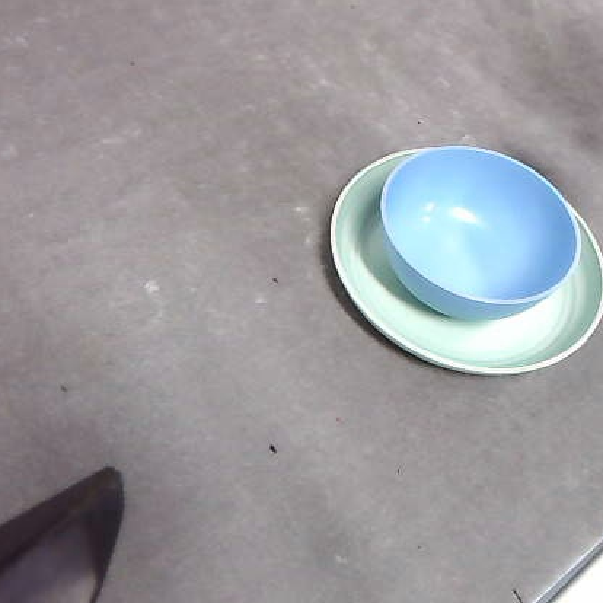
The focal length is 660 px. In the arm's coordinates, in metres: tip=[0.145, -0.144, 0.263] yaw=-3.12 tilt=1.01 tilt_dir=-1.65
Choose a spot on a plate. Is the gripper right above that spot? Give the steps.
Plate: pixel (533, 340)
Going straight down, the gripper lands: below the image
Offset right in the image ≈ 0.150 m
Offset up in the image ≈ 0.213 m
Image right, in the arm's axes = (cos(yaw), sin(yaw)) = (cos(-3.12), sin(-3.12)) = (-1.000, -0.022)
Image up, in the arm's axes = (-sin(yaw), cos(yaw)) = (0.022, -1.000)
Move = offset right · image right + offset up · image up = 0.150 · (-1.000, -0.022) + 0.213 · (0.022, -1.000) = (-0.145, -0.216) m
Goal = tip + move = (0.145, -0.144) + (-0.145, -0.216) = (0.000, -0.360) m
Distance to move = √((-0.145)² + (-0.216)²) = 0.260 m
Lined up (within 0.02 m)? 0.260 ≥ 0.02, so no
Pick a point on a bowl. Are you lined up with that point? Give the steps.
Bowl: pixel (478, 229)
Going straight down, the gripper lands: below the image
Offset right in the image ≈ 0.117 m
Offset up in the image ≈ 0.304 m
Image right, in the arm's axes = (cos(yaw), sin(yaw)) = (cos(-3.12), sin(-3.12)) = (-1.000, -0.022)
Image up, in the arm's axes = (-sin(yaw), cos(yaw)) = (0.022, -1.000)
Move = offset right · image right + offset up · image up = 0.117 · (-1.000, -0.022) + 0.304 · (0.022, -1.000) = (-0.110, -0.307) m
Goal = tip + move = (0.145, -0.144) + (-0.110, -0.307) = (0.035, -0.451) m
Distance to move = √((-0.110)² + (-0.307)²) = 0.326 m
Lined up (within 0.02 m)? 0.326 ≥ 0.02, so no
